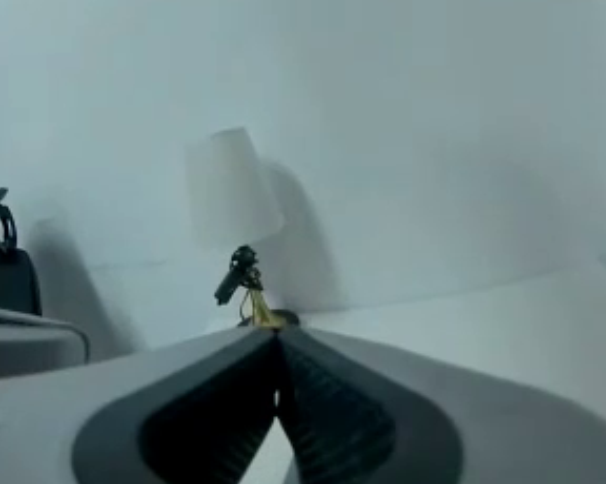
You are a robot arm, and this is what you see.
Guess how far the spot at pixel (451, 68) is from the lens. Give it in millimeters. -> 474 millimeters
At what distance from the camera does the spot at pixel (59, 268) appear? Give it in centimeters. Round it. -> 84 centimeters
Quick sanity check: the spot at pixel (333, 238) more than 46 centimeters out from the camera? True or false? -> True
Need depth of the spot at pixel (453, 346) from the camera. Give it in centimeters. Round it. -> 48 centimeters
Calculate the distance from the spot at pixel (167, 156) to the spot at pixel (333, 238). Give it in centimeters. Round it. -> 40 centimeters
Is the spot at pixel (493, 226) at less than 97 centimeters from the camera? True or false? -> True
